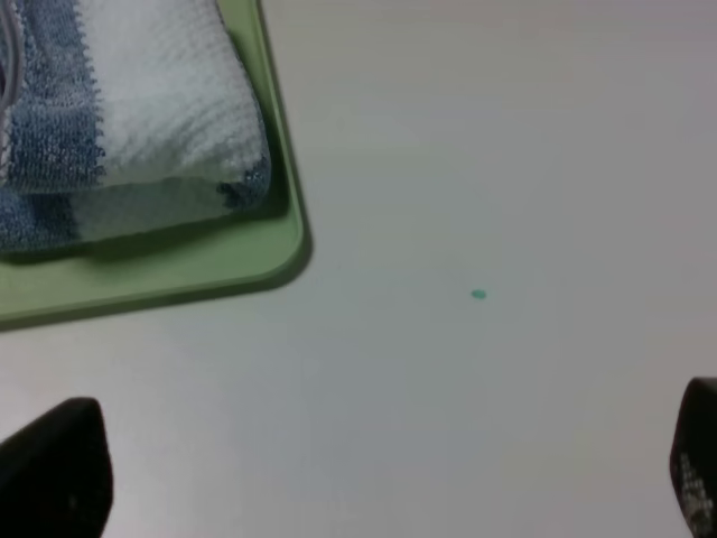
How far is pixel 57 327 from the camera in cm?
36.7

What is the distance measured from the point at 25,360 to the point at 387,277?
198mm

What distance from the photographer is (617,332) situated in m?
0.39

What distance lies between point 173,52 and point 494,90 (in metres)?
0.22

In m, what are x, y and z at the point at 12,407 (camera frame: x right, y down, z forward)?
(-0.177, 0.067, 0.345)

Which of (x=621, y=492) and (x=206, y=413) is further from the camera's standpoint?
(x=206, y=413)

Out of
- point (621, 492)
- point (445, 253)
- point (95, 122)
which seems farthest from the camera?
point (445, 253)

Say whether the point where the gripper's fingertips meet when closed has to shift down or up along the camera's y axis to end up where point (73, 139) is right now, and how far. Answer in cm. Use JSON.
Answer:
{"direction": "up", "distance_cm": 9.3}

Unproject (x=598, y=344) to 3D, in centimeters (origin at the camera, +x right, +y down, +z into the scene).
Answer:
(13.0, 3.9, 38.1)

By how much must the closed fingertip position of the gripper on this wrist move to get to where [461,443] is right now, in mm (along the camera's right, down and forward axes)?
(46, 56, 226)

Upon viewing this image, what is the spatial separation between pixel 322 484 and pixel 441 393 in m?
0.08

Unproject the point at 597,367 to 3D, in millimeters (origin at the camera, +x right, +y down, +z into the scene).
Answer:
(128, 51, 375)

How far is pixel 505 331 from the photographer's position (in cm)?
38.2

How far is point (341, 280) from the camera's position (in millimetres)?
390

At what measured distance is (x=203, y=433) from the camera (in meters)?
0.34

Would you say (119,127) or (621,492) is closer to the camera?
(621,492)

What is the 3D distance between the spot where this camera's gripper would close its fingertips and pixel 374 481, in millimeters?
225

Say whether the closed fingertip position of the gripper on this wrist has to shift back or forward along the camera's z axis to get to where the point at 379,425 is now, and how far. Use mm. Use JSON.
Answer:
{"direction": "forward", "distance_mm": 226}

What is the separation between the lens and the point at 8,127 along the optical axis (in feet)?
1.01

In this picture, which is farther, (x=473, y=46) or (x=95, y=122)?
(x=473, y=46)

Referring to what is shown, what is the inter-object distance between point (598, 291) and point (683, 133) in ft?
0.48

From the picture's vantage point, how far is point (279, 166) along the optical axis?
1.398 feet

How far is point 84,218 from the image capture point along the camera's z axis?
1.161 ft

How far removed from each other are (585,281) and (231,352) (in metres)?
0.21

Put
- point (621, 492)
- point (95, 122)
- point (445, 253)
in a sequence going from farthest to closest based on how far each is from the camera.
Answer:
point (445, 253) > point (95, 122) > point (621, 492)

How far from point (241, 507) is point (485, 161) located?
255 mm

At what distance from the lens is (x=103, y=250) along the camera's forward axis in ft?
1.28
